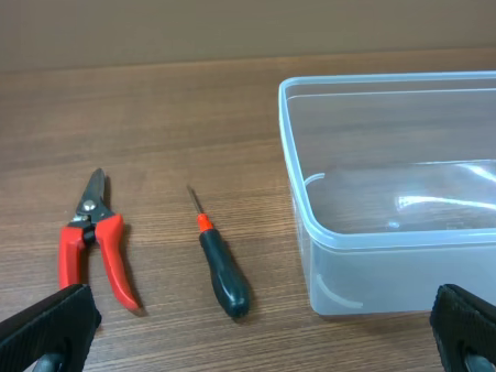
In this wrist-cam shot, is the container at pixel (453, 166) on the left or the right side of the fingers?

Right

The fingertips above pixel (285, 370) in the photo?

Yes

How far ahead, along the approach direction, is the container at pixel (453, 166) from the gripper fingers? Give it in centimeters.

Around 27.0 cm

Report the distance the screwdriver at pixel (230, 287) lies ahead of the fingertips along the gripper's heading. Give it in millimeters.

Around 117 mm

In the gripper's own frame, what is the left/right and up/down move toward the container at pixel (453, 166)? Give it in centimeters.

Right 19.7 cm, then down 8.5 cm

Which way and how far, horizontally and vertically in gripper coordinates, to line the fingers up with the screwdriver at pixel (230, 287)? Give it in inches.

Left 1.0 in, then down 4.2 in

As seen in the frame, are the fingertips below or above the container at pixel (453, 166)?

Below

